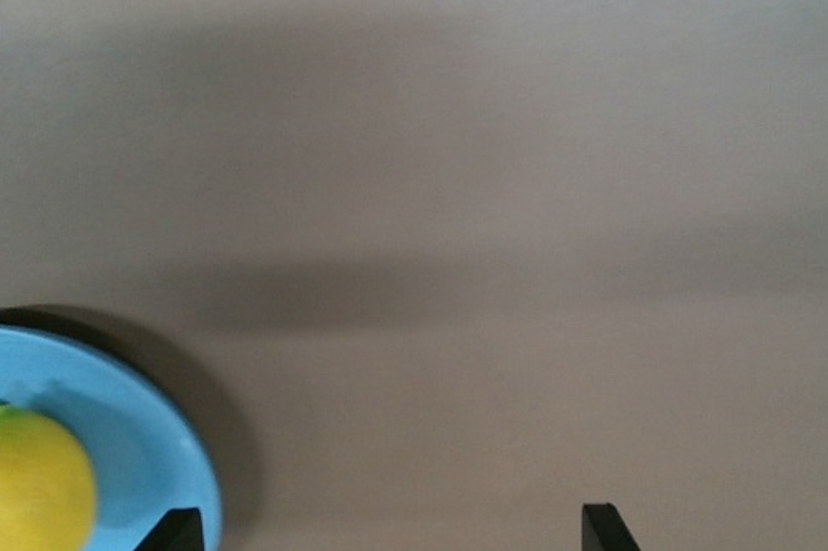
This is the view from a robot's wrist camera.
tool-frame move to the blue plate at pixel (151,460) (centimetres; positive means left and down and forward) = 13.8, 5.5, 16.9
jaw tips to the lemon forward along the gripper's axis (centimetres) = 12.1
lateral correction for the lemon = left
